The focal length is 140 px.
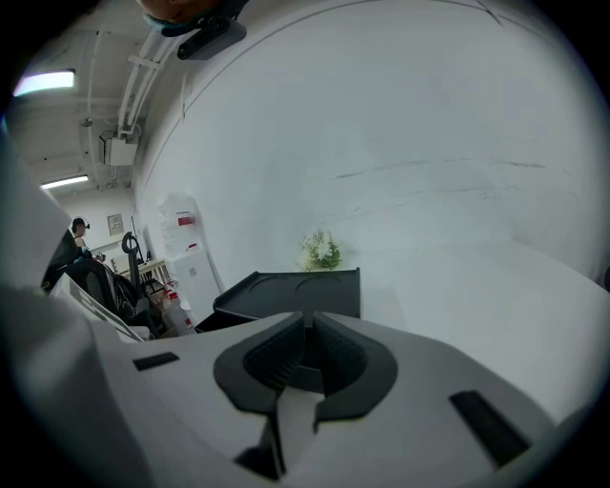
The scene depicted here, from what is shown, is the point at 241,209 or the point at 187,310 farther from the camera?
the point at 187,310

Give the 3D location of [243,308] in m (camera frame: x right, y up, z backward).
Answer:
(-0.101, -0.102, -0.203)

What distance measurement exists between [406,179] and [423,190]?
0.225 ft

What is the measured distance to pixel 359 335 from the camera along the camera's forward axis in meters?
0.067

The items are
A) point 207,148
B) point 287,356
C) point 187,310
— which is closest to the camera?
point 287,356

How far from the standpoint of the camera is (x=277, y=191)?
0.622m

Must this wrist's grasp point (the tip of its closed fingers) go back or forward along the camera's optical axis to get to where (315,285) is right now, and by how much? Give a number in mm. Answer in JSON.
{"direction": "forward", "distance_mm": 129}

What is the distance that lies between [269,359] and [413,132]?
0.642m

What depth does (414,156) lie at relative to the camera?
0.374m

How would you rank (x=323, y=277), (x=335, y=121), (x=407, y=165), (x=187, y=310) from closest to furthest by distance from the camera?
(x=323, y=277) → (x=407, y=165) → (x=335, y=121) → (x=187, y=310)

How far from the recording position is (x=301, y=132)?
50.6cm

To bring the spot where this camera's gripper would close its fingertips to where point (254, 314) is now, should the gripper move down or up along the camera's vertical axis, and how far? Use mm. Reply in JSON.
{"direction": "down", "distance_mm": 49}

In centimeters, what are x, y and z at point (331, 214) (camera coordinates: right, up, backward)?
(9.0, 11.0, -55.0)

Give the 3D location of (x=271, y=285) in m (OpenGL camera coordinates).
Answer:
(-0.070, -0.081, -0.263)

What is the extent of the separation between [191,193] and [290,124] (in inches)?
39.30

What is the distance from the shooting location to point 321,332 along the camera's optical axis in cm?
9.0

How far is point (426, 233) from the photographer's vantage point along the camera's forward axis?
0.418m

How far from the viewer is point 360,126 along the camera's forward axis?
0.415m

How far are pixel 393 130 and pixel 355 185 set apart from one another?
242 mm

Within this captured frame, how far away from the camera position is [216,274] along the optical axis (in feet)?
3.442

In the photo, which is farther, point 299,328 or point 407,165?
point 407,165

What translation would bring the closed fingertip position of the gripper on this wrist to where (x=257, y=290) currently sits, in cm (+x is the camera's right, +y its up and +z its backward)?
(-8.7, -3.5, -14.7)

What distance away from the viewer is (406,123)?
0.348 meters

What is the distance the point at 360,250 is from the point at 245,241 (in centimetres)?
62.3

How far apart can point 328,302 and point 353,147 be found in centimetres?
51.8

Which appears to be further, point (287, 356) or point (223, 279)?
point (223, 279)

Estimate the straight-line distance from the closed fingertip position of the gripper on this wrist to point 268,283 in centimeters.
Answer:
18.5
